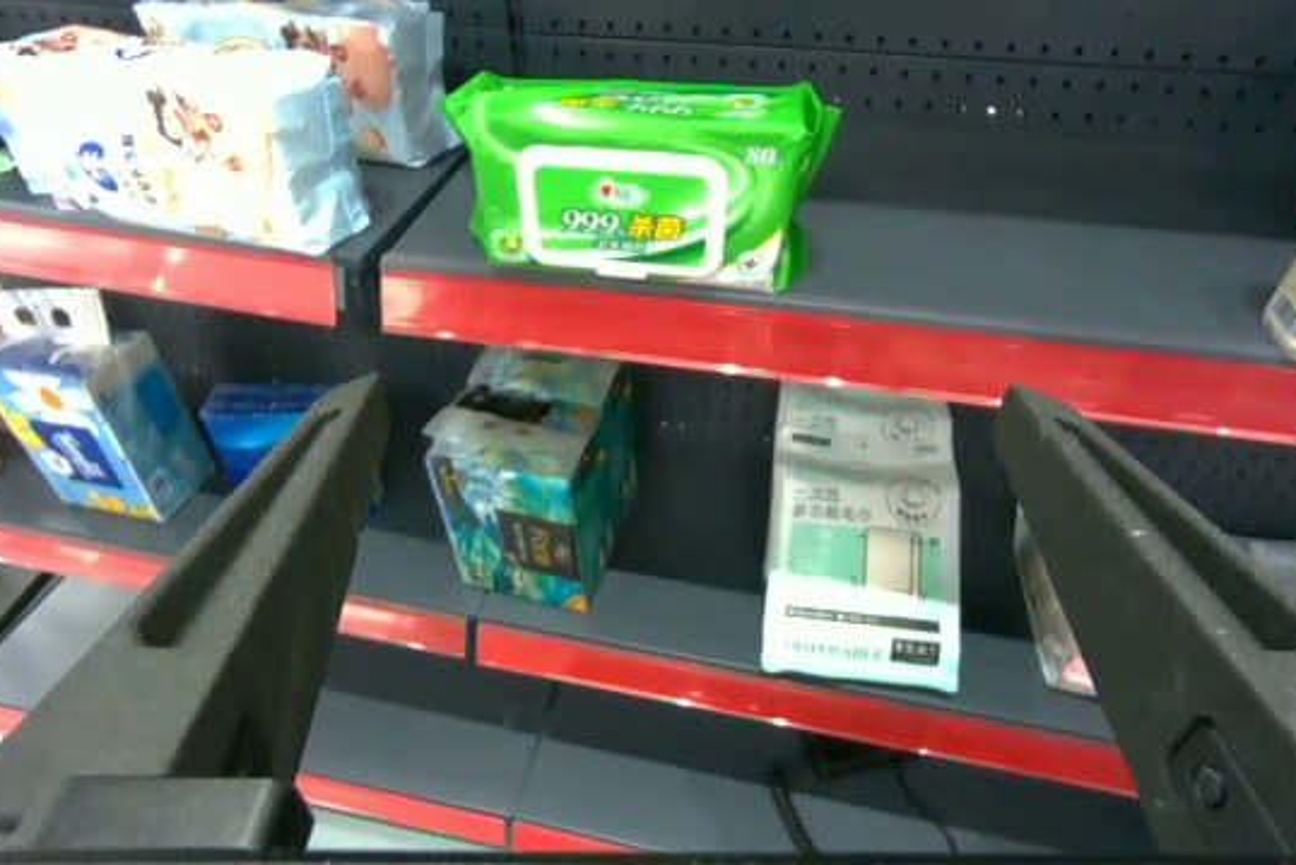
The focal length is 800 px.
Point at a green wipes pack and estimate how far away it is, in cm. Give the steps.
Pixel: (639, 177)
Edge pixels: (473, 179), (808, 187)
Span in the image = √((808 − 473)² + (187 − 179)²) = 335 px
Physical span ≈ 18.1 cm
Depth = focal length × physical span / span in the image = 800 × 18.1 / 335 = 43.2 cm
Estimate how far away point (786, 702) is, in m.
0.69
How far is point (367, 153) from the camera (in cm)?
57.4
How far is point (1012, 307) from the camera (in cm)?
44.7
